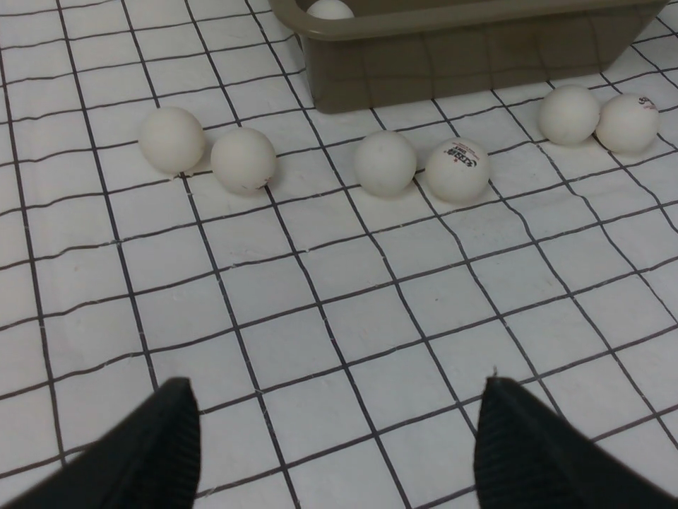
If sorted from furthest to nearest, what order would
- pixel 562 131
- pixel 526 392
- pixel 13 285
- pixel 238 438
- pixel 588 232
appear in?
pixel 562 131 > pixel 588 232 > pixel 13 285 > pixel 238 438 > pixel 526 392

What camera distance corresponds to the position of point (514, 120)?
478 mm

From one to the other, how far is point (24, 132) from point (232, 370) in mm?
225

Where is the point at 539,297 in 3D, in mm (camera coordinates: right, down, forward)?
(120, 26, 384)

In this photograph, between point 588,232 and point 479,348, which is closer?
point 479,348

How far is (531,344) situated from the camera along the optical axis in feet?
1.193

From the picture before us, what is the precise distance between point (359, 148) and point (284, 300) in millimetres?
113

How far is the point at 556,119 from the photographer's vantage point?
0.451 meters

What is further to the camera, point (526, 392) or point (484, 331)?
point (484, 331)

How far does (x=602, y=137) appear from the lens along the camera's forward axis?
1.520 feet

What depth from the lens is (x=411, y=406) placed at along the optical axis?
333 mm

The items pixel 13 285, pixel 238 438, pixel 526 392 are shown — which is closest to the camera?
pixel 526 392

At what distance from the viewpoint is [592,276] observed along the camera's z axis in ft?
1.303

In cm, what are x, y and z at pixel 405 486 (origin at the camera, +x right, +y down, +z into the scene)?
(3.2, 11.2, 30.8)

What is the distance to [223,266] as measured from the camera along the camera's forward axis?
37.3 centimetres

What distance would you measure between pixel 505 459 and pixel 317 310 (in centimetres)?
26.3

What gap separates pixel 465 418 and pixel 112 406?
0.590 ft

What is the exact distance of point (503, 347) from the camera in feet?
1.182

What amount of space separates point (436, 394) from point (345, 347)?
0.054m

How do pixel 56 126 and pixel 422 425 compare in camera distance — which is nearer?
pixel 422 425

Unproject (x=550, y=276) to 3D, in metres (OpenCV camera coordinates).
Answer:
(0.129, 0.013, 0.394)

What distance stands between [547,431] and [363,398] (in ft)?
0.805

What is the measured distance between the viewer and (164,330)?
13.55 inches
